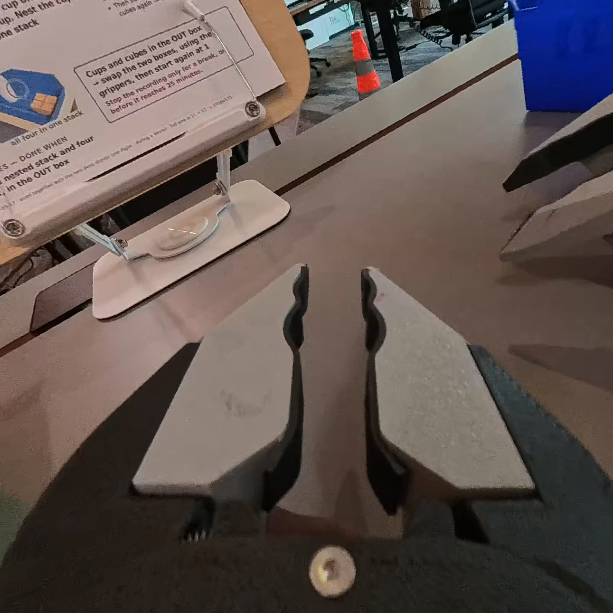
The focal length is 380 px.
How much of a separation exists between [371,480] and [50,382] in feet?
1.123

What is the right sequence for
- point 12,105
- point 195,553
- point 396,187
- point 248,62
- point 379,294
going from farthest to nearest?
1. point 396,187
2. point 248,62
3. point 12,105
4. point 379,294
5. point 195,553

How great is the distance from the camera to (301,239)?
362mm

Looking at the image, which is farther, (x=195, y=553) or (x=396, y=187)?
(x=396, y=187)

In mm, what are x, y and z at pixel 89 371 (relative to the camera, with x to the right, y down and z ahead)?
(-175, 53, 330)

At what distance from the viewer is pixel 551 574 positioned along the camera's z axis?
5.0cm

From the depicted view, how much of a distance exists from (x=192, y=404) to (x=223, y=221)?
0.391m

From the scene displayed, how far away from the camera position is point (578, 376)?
0.170 m

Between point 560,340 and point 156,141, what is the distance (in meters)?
0.307

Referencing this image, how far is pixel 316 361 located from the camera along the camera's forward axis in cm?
24.2

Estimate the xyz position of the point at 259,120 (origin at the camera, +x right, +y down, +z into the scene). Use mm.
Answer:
(-36, -153, 320)

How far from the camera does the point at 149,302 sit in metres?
0.380

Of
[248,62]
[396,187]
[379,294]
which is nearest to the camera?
[379,294]

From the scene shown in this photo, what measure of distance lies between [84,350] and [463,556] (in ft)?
1.225

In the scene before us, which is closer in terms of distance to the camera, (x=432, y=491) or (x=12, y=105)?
(x=432, y=491)

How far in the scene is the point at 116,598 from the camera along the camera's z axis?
0.049 meters

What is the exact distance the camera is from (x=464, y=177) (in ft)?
1.105

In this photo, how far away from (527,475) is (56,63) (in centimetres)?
36.4

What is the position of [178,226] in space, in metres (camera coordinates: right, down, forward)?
(-0.144, -0.092, 0.456)

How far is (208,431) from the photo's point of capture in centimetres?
7.4

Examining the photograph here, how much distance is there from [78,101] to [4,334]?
0.936ft

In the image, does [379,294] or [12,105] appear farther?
[12,105]

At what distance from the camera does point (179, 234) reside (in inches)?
17.44
